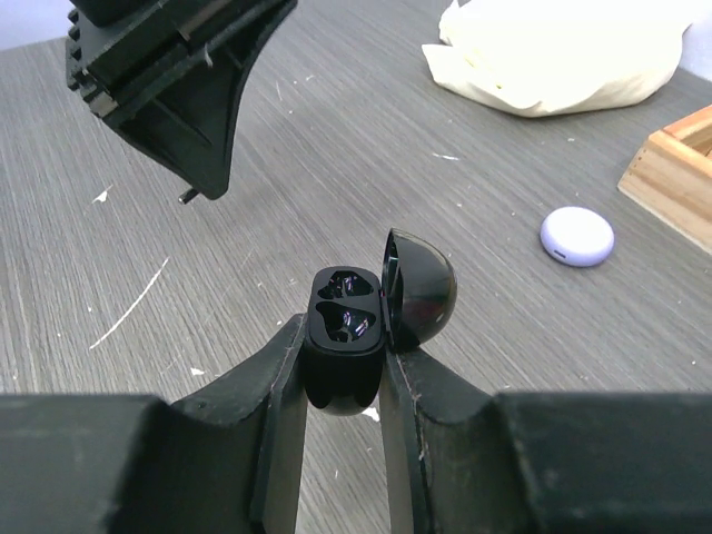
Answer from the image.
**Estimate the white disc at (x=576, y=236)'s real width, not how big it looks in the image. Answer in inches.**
1.9 in.

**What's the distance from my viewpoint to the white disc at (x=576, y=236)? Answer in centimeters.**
30.2 cm.

